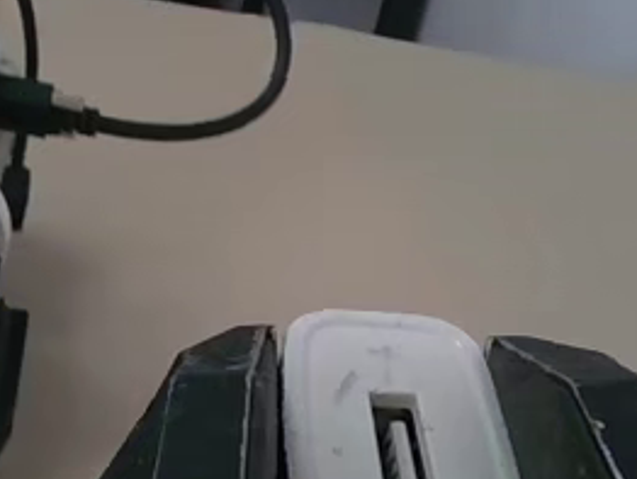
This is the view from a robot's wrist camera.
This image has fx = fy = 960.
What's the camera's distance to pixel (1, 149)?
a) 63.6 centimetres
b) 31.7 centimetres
b
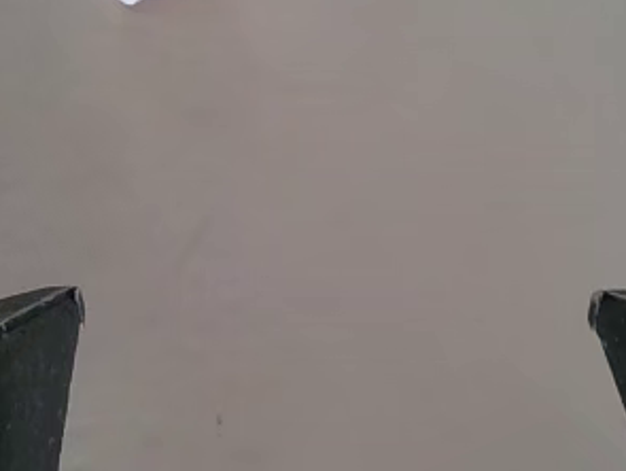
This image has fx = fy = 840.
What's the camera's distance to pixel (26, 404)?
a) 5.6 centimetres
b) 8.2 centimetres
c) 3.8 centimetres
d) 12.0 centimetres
b
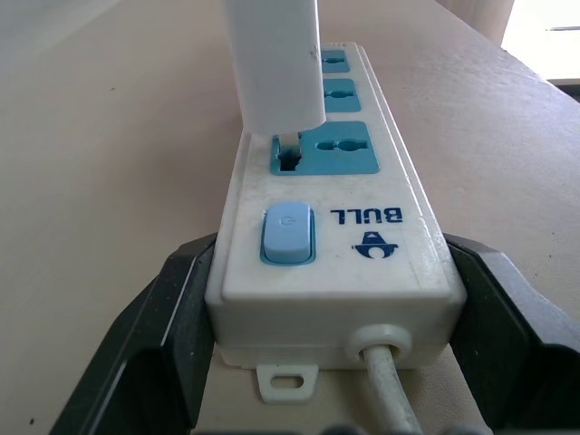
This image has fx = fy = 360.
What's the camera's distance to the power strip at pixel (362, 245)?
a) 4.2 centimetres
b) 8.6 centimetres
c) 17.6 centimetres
b
